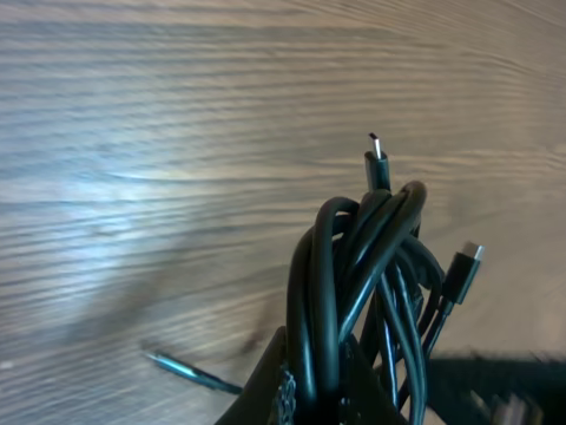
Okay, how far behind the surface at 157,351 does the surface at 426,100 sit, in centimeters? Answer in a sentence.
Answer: In this image, the surface at 426,100 is behind the surface at 157,351 by roughly 16 cm.
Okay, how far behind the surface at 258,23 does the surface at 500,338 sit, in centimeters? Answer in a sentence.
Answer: In this image, the surface at 500,338 is behind the surface at 258,23 by roughly 13 cm.
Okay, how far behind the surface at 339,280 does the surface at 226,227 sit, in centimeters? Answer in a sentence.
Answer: In this image, the surface at 226,227 is behind the surface at 339,280 by roughly 16 cm.
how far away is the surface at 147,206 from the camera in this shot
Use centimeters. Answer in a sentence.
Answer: The distance between the lens and the surface at 147,206 is 22 cm.
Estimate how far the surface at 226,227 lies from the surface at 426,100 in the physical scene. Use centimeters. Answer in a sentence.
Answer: In the real scene, the surface at 426,100 and the surface at 226,227 are separated by 25 cm, point to point.
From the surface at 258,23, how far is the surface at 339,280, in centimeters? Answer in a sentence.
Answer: Taking depth into account, the surface at 258,23 and the surface at 339,280 are 24 cm apart.
